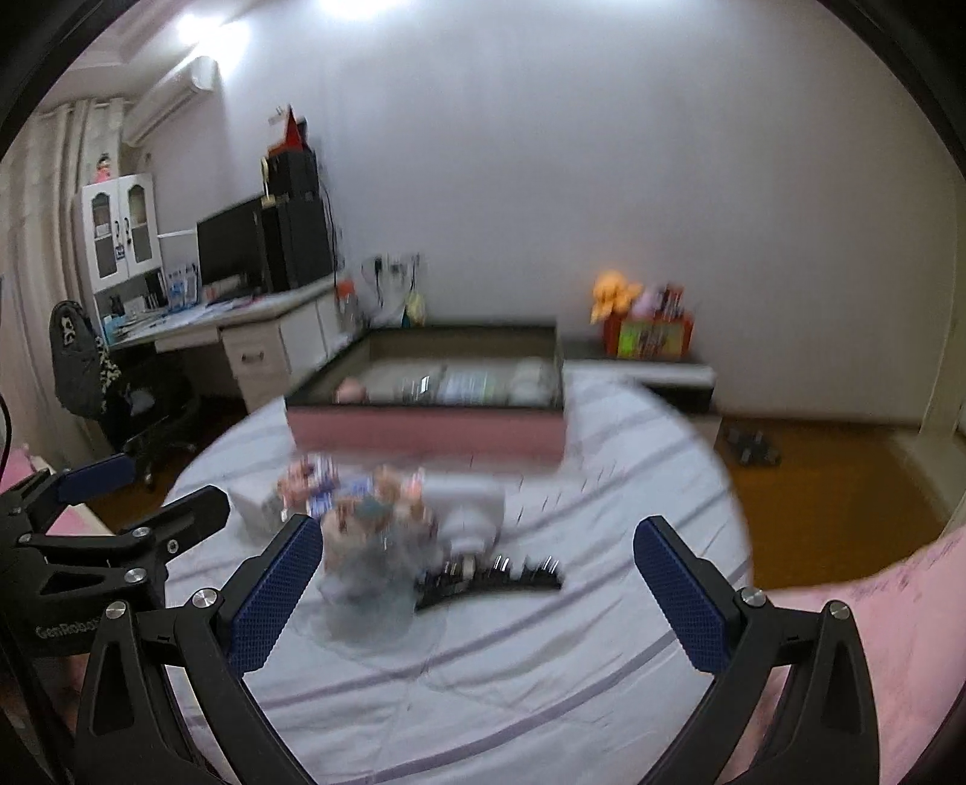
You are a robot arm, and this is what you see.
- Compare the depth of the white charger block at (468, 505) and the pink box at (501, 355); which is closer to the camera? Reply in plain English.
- Checking the white charger block at (468, 505) against the pink box at (501, 355), the one with less depth is the white charger block.
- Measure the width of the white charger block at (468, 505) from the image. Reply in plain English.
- The width of the white charger block at (468, 505) is 4.4 cm.
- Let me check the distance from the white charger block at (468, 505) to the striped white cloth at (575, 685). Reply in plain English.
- Between the white charger block at (468, 505) and the striped white cloth at (575, 685), the distance is 12.5 cm.
